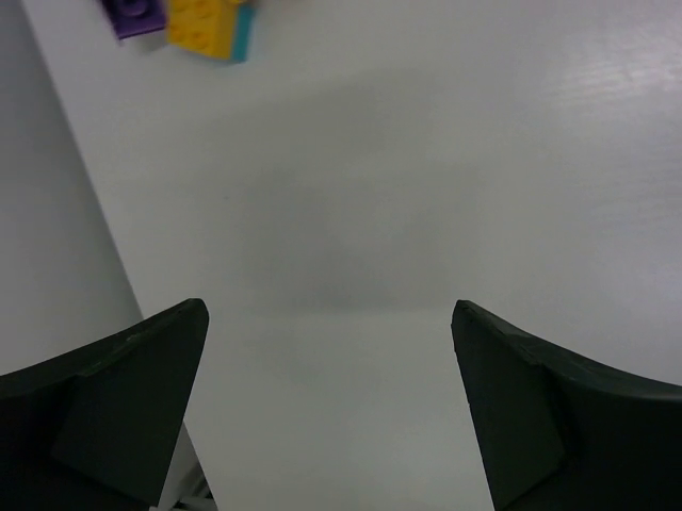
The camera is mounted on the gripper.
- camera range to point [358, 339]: 0.32 meters
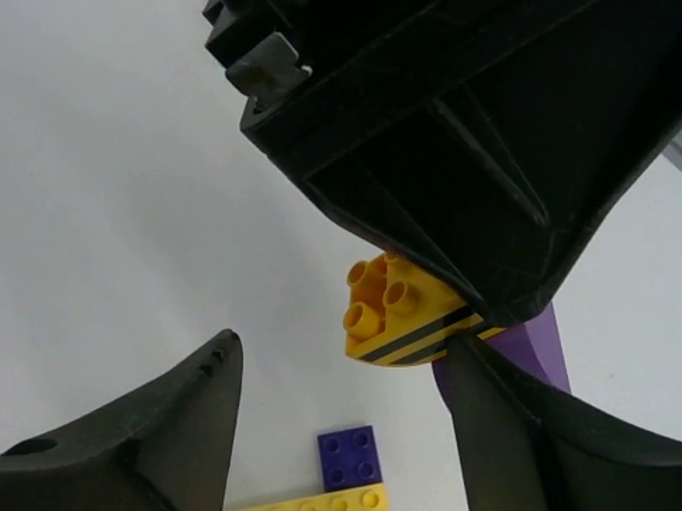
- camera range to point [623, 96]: 0.08 meters
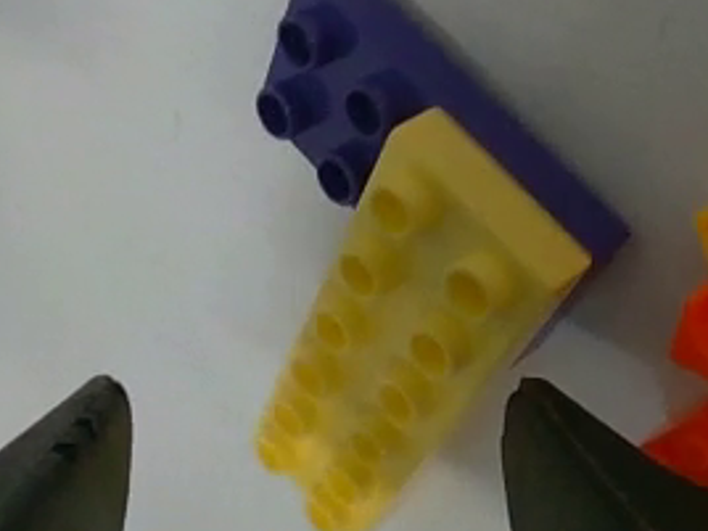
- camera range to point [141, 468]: 0.28 meters
